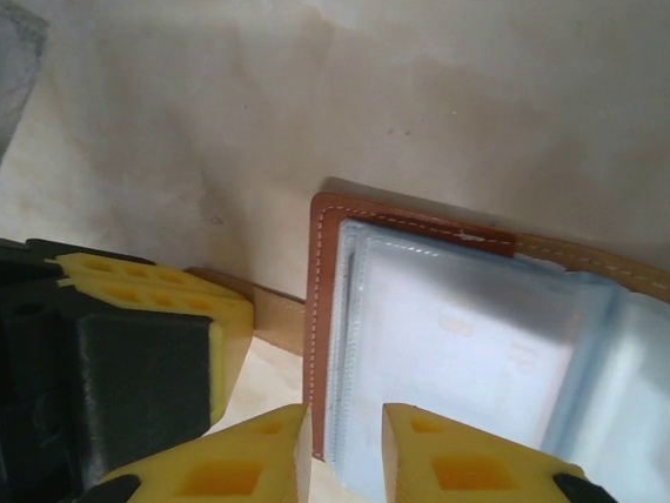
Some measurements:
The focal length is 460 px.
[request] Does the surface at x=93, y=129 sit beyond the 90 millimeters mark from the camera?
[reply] Yes.
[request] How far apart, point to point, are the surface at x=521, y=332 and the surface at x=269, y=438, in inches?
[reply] 2.6 inches.
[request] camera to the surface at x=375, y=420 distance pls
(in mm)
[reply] 142 millimeters.
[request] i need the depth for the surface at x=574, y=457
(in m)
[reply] 0.116 meters.
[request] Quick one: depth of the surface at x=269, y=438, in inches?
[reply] 2.9 inches.
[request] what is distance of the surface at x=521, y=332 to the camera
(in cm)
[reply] 10.9 centimeters.
